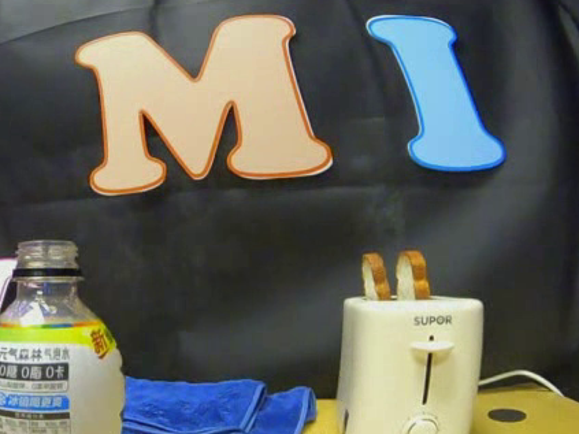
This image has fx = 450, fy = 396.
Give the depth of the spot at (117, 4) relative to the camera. 74.7 cm.
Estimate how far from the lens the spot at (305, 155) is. 67.6 cm.
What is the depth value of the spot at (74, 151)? 68.9 cm.
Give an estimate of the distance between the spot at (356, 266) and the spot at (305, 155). 19.7 cm.
